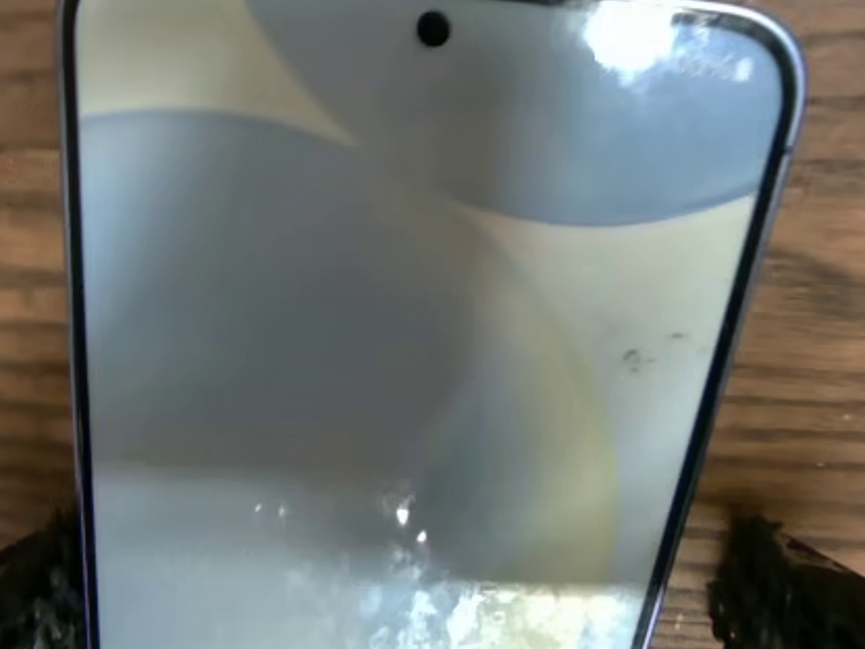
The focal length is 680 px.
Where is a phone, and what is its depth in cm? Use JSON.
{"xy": [423, 173], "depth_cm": 7.4}
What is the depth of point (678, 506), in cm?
8.9
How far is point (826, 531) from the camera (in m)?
0.094
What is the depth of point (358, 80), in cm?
7.1
